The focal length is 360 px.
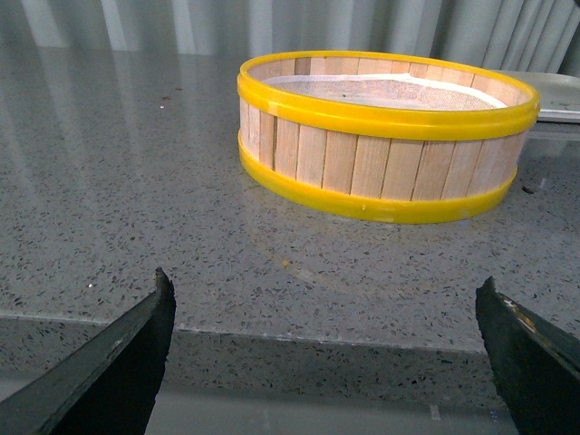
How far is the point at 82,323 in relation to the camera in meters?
0.15

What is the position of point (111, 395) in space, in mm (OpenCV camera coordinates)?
(-35, 33, 69)

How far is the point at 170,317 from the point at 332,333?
0.242 ft

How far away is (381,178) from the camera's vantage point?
0.21m

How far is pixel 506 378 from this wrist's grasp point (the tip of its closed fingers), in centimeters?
4.9

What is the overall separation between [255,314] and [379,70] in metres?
0.31

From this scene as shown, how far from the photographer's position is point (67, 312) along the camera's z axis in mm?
151

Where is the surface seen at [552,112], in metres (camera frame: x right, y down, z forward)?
(0.312, -0.131, 0.425)

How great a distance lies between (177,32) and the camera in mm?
712

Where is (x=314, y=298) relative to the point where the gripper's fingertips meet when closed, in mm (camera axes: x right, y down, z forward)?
(2, 13, 62)

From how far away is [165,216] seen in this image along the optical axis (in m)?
0.22

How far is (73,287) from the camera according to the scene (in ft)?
0.54

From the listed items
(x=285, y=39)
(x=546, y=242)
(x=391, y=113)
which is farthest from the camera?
(x=285, y=39)

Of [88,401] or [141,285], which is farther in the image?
[141,285]

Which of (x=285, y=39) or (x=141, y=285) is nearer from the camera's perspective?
(x=141, y=285)

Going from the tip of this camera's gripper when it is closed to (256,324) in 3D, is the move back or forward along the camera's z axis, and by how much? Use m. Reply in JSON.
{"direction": "forward", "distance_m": 0.048}

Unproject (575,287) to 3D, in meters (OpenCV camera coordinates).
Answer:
(0.142, 0.032, 0.177)

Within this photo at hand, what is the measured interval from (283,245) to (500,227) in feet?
0.45

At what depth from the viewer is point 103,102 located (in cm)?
41.7

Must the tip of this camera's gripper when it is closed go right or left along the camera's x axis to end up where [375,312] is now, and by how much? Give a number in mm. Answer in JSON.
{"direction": "right", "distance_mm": 29}

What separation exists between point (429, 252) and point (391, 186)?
43 millimetres

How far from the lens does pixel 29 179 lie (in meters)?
0.25

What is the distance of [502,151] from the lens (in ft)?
0.70

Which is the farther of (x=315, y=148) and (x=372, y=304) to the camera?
(x=315, y=148)

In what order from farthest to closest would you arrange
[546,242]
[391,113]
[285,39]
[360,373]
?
1. [285,39]
2. [546,242]
3. [391,113]
4. [360,373]

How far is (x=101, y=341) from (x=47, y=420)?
0.061 ft

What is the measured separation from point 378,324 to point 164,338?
0.09 meters
